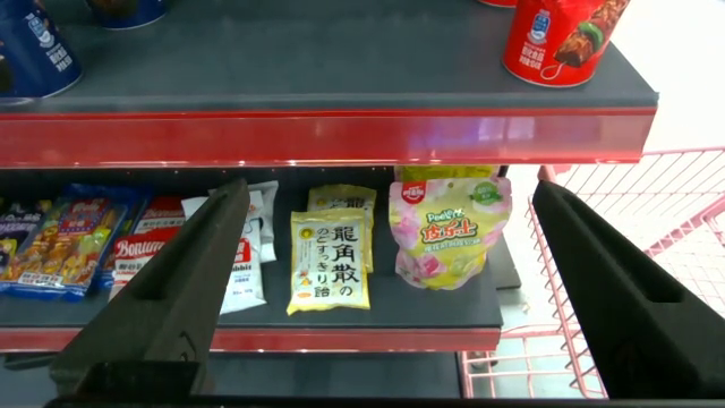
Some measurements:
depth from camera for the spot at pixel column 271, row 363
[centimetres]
94.0 cm
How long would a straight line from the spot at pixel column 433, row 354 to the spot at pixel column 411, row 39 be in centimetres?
82.7 cm
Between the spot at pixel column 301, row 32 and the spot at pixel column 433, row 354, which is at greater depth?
The spot at pixel column 433, row 354
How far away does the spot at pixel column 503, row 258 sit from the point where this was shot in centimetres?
117.7 cm
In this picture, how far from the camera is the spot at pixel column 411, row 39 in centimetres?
32.1 cm
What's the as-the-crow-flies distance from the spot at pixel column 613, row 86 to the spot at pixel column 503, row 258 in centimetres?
97.4 cm
